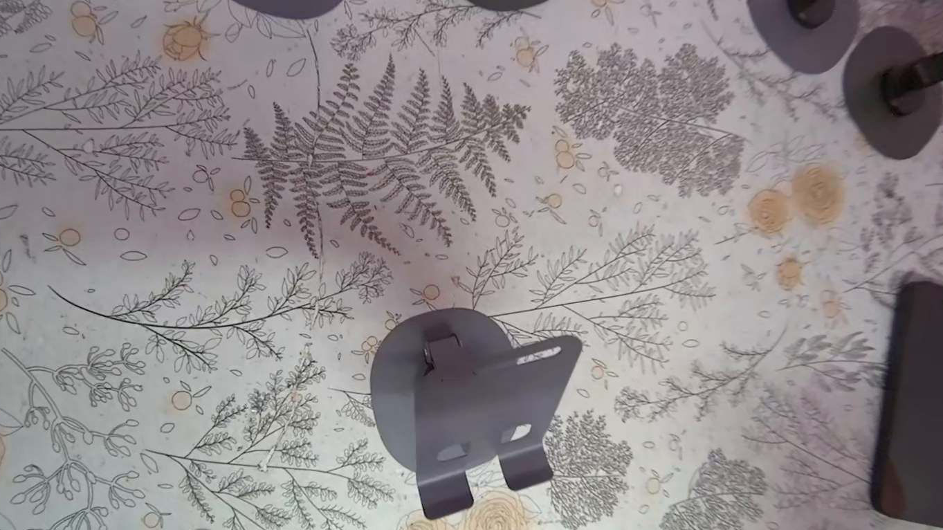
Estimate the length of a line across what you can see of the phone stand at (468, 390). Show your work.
Actual size ~ 10.4 cm
Edges: (440, 516), (485, 315)
Size in pixels = sqrt((485 - 440)**2 + (516 - 315)**2) = 206 px
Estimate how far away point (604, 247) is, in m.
0.28
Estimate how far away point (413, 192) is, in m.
0.26
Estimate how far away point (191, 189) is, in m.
0.23
